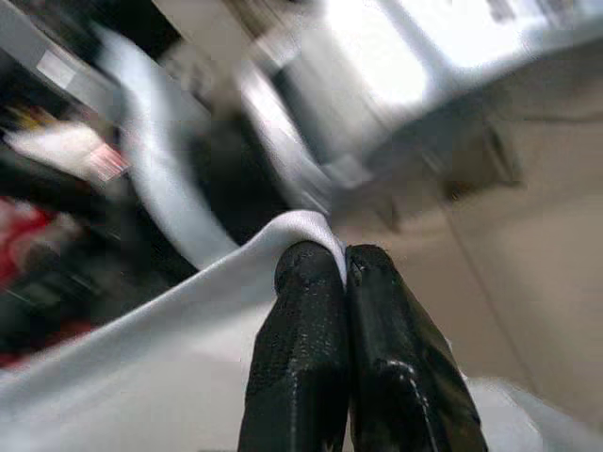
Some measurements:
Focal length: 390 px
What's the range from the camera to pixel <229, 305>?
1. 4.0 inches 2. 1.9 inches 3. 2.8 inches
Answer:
1.
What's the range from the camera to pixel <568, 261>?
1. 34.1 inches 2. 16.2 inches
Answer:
1.
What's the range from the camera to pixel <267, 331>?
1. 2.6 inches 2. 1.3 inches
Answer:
1.
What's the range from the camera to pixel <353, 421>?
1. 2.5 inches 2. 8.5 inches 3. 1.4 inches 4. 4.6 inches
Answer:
1.
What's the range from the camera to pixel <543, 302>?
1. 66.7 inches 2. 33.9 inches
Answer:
2.
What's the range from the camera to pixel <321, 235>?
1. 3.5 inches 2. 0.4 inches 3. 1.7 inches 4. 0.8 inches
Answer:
1.
